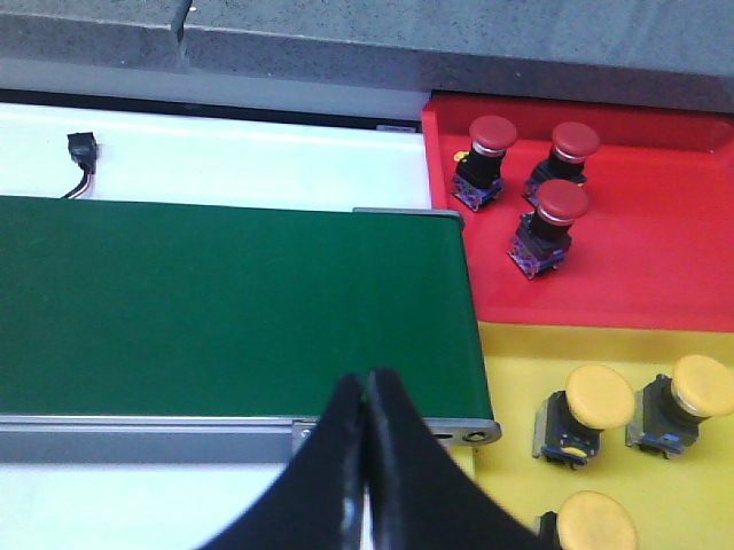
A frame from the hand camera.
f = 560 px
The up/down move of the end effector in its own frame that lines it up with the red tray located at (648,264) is 9.7 centimeters down.
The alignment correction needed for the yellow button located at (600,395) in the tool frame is 12.5 centimeters right and 10.7 centimeters down.
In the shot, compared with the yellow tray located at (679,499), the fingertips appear higher.
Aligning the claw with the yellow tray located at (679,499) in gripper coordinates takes 19.3 centimeters right and 19.3 centimeters down.
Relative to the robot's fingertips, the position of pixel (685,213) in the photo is higher.
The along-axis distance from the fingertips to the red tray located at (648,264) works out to 34.6 centimeters.
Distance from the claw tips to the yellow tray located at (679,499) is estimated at 33.0 centimeters.
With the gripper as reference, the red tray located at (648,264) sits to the right.
